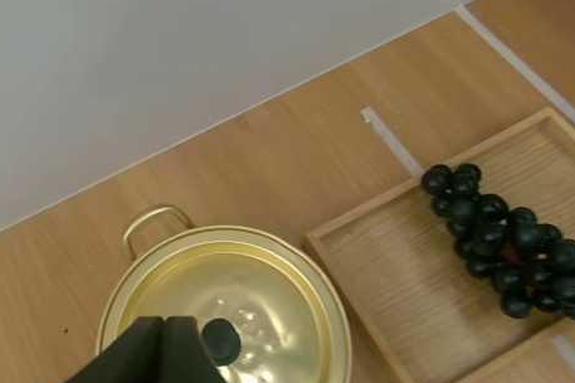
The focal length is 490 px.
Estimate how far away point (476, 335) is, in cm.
38.1
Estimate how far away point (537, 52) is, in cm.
49.7
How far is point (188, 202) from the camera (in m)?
0.457
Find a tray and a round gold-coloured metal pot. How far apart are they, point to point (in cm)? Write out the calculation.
Tray: at (433, 321), depth ≈ 38.8 cm
Round gold-coloured metal pot: at (240, 276), depth ≈ 35.0 cm
Gap across the image ≈ 16.1 cm
Depth gap = 38.8 - 35.0 = 3.8 cm
Distance = √(gap across the image² + depth gap²) = √(16.1² + 3.8²) = 16.5 cm
